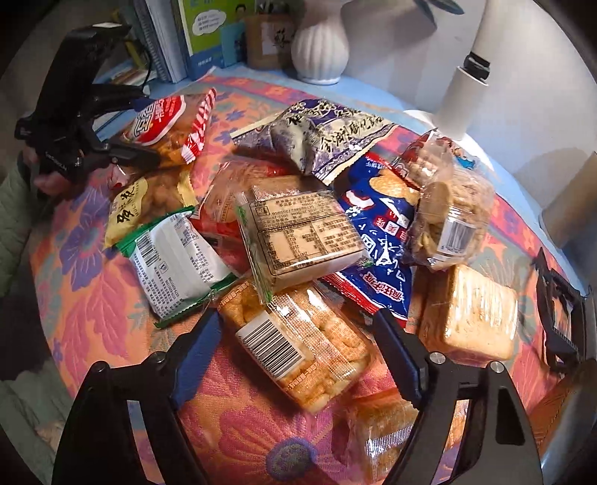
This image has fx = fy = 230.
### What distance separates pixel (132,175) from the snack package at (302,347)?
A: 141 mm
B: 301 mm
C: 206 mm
C

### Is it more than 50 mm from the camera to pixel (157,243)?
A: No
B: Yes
B

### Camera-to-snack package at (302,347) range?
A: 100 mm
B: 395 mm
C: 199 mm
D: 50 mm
A

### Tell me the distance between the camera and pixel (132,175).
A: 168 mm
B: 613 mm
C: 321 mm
A

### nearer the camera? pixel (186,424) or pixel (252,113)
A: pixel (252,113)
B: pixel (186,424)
B

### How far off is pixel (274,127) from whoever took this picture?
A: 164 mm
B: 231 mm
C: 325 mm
A

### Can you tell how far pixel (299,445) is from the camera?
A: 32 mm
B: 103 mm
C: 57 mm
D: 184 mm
B

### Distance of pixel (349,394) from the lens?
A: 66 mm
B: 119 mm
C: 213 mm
B

